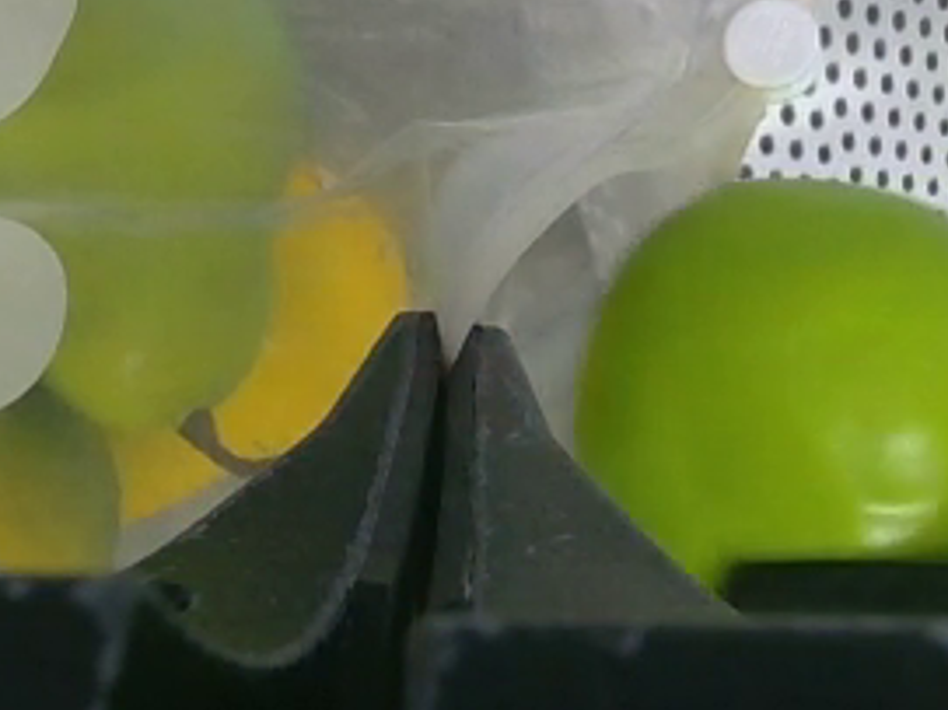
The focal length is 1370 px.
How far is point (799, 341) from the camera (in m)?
0.192
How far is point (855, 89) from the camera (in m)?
0.443
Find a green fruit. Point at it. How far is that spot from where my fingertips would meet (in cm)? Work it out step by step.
Where the fingertips would meet: at (458, 354), depth: about 14.9 cm
Green fruit: at (823, 372), depth: about 18.9 cm
Forward = object depth - fingertip depth = 18.9 - 14.9 = 4.0 cm
Right of the fingertips: about 4.9 cm
Down from the fingertips: about 0.7 cm
Total distance = sqrt(forward^2 + right^2 + down^2) = sqrt(4.0^2 + 4.9^2 + 0.7^2) = 6.4 cm
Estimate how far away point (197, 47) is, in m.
0.197
